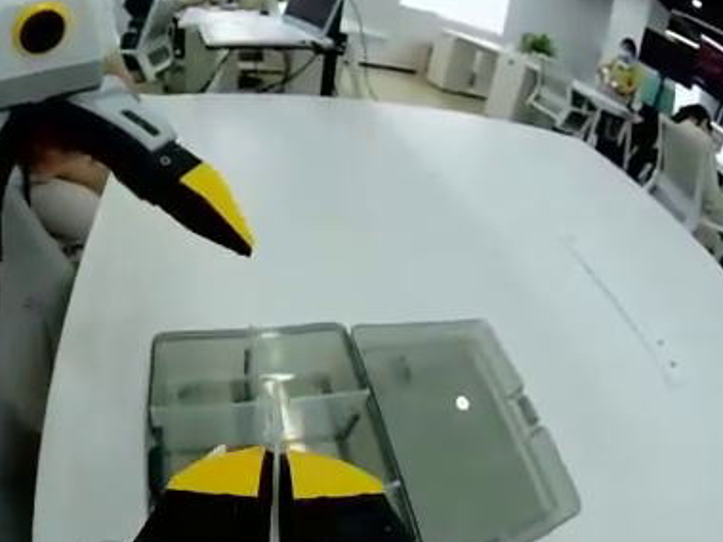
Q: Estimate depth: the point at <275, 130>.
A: 578 millimetres.
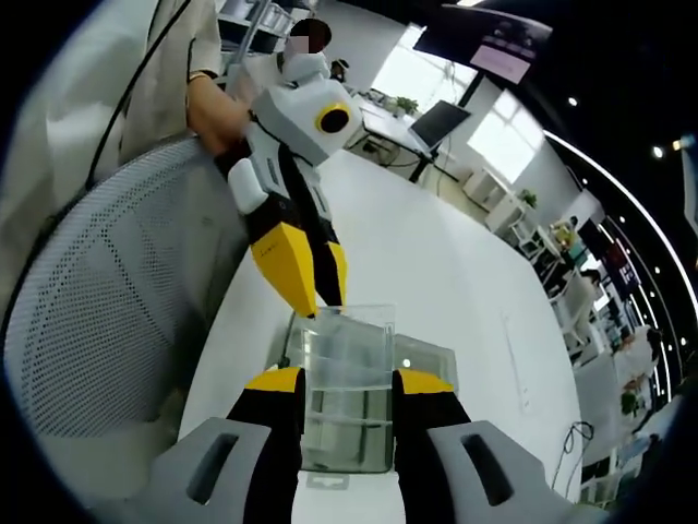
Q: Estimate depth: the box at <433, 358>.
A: 279 millimetres.
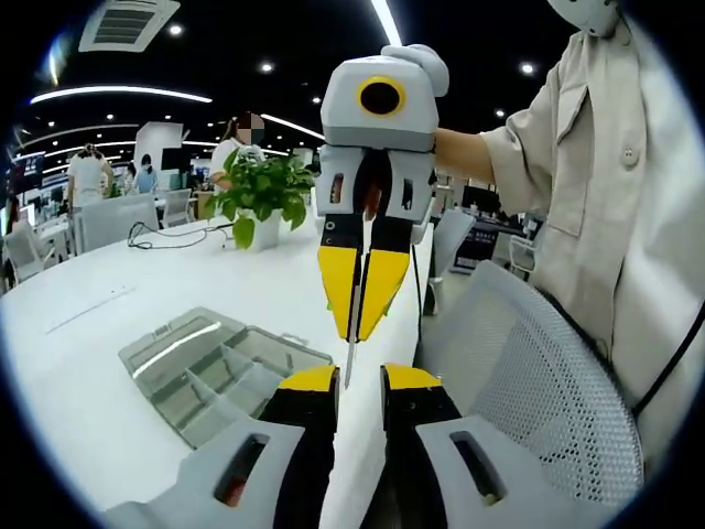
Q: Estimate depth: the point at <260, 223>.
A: 639 millimetres.
